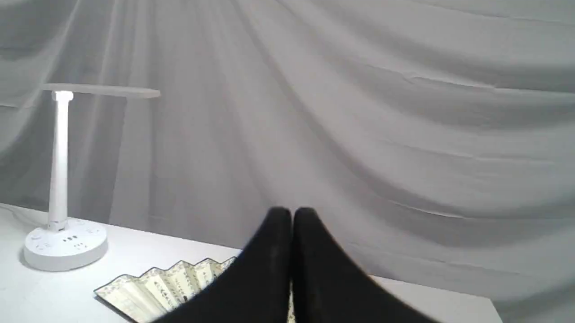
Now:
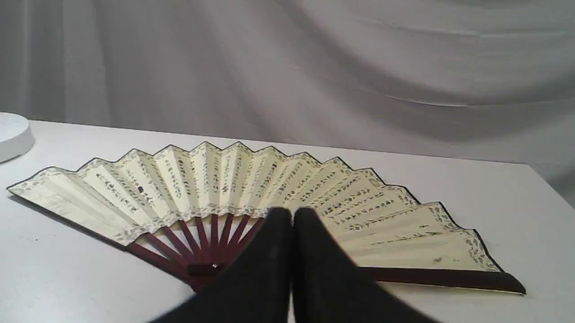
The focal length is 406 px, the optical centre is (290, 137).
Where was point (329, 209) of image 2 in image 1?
out of view
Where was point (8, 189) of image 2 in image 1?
[94, 292]
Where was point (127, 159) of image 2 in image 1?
[176, 269]
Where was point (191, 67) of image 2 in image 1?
[225, 163]
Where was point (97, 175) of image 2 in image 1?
[155, 282]
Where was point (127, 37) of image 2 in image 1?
[175, 135]
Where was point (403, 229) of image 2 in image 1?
out of view
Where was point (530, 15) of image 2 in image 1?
[519, 145]
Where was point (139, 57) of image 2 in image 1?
[183, 152]
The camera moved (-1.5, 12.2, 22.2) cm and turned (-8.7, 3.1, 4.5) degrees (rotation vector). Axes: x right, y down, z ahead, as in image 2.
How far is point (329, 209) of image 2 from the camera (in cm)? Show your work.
Match in image 1: out of view, so can't triangulate
Estimated depth ~ 50.1 cm
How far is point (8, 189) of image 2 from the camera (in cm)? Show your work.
Match in image 1: (94, 292)
Lens distortion: small
Without the rotation = (94, 292) rotated by (8.7, -3.1, -4.5) degrees = (87, 243)
Shift in x = 87 - 8 = 79 px
Pixels from centre = 87 - 290 = -203 px
Depth = (focal length * move right - pixels from centre * move ahead) / shift = (406 * (-1.5) - (-203) * 22.2) / 79 = (-609 - (-4506.6)) / 79 = 3897.6 / 79 = 49.3 cm
